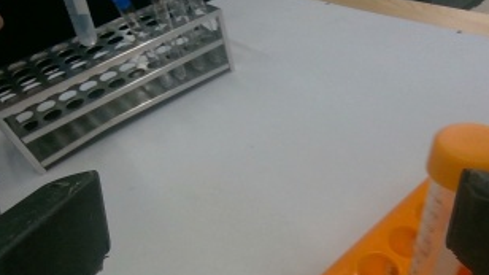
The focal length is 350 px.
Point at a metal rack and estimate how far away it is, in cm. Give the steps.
Pixel: (94, 92)
Endpoints: (2, 128), (224, 35)
Size in the image = √((224 - 2)² + (128 - 35)²) = 241 px
Real size ≈ 23.7 cm
Depth = focal length × real size / size in the image = 350 × 23.7 / 241 = 34.4 cm
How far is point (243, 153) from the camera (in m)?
0.311
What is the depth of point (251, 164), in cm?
30.0
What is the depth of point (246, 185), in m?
0.284
